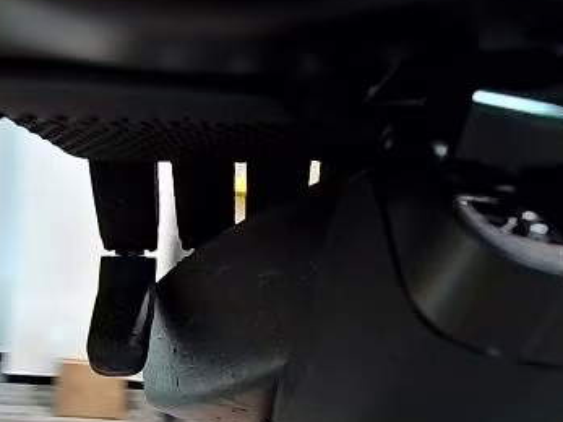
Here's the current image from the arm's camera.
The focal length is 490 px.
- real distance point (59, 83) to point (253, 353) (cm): 5.3
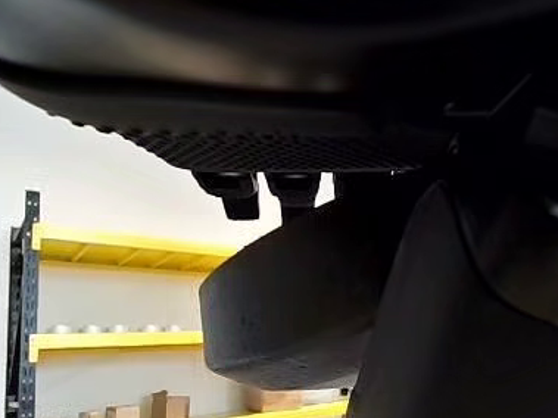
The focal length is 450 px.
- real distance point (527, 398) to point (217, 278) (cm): 10.1
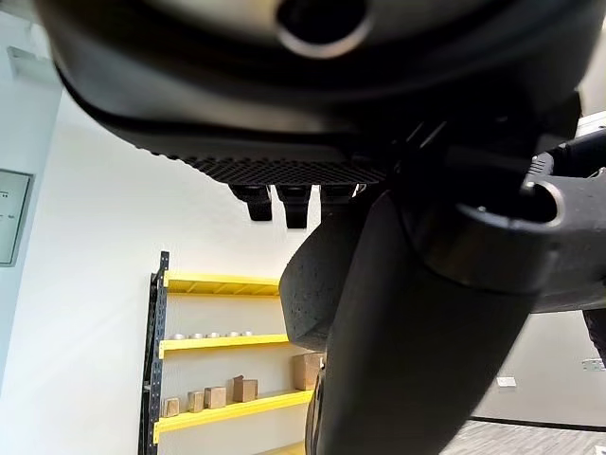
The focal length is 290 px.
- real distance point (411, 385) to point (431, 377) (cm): 0.5
